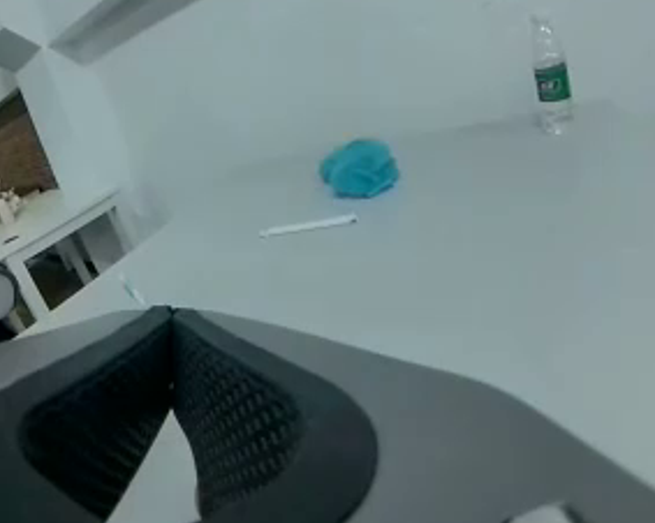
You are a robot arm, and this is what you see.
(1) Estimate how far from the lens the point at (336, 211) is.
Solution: The point at (336, 211) sits about 65.7 centimeters away.
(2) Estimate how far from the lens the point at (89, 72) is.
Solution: The point at (89, 72) sits about 114.9 centimeters away.
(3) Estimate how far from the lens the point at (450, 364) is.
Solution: The point at (450, 364) sits about 35.4 centimeters away.
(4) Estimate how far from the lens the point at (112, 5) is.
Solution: The point at (112, 5) sits about 88.4 centimeters away.
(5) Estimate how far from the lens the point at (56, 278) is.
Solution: The point at (56, 278) sits about 224.7 centimeters away.
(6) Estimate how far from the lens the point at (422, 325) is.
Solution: The point at (422, 325) sits about 40.2 centimeters away.
